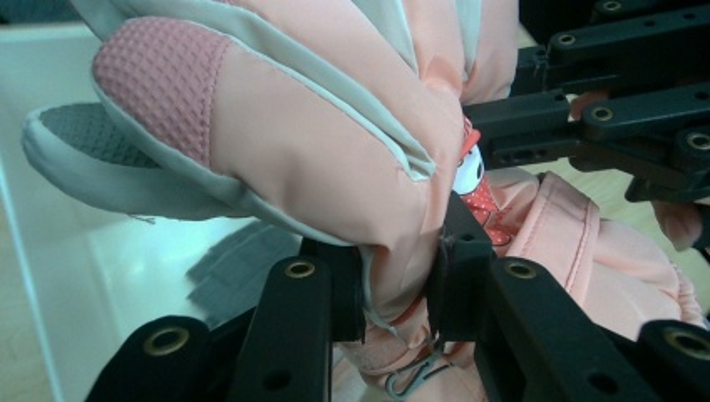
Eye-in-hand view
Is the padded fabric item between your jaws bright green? No, the padded fabric item between my jaws is pink with pale grey parts.
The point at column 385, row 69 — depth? 7.8 cm
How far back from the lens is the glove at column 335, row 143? 7.5 cm
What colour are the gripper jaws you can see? Black
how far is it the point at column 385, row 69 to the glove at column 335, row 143 2.0 cm
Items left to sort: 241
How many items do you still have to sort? 241 items
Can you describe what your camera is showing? Black gripper jaws are holding padded pink and pale grey gloves near a white bin with grey fabric in it, with another black gripper on the right.
